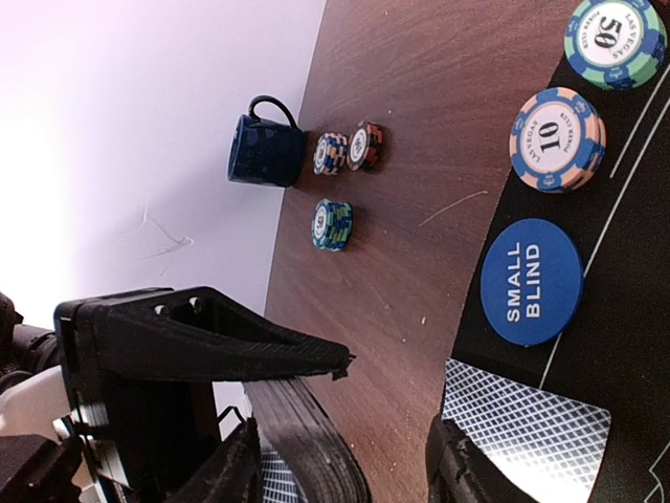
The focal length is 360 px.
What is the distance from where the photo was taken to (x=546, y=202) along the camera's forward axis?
120mm

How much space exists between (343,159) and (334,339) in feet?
0.515

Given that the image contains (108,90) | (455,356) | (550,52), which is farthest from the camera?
(108,90)

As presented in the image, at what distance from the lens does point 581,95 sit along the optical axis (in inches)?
4.12

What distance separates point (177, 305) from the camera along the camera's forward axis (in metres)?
0.124

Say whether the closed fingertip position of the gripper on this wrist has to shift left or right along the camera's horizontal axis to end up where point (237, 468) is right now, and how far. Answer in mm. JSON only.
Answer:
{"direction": "left", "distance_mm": 26}

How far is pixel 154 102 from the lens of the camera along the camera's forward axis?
463 millimetres

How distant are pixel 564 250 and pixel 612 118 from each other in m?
0.051

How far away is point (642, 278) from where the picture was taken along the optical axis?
0.082 meters

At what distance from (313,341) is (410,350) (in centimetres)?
9.7

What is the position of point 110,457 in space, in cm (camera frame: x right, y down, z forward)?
(-8.3, 7.5, 9.4)

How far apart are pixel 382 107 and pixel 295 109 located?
11.39 inches

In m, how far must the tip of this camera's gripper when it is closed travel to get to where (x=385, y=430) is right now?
0.130

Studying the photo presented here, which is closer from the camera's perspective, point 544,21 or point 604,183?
point 604,183

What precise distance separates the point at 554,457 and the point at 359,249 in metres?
0.199

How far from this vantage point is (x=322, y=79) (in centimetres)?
41.2

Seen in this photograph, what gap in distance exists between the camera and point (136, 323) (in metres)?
0.093

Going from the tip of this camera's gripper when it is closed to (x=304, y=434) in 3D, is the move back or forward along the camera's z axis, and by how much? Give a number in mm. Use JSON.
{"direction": "back", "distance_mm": 22}

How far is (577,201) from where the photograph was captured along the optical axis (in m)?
0.107

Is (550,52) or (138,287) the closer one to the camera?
(550,52)

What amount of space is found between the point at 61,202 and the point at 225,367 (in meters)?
0.556

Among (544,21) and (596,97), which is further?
(544,21)

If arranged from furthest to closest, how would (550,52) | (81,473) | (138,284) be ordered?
(138,284), (550,52), (81,473)

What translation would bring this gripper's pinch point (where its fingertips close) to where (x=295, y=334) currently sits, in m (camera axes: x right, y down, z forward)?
(-0.017, -0.024, 0.030)

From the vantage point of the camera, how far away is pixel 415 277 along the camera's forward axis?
201mm

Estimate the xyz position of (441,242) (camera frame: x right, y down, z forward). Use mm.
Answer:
(53, -3, 183)

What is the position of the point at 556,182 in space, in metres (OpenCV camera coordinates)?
(0.075, -0.023, 0.107)
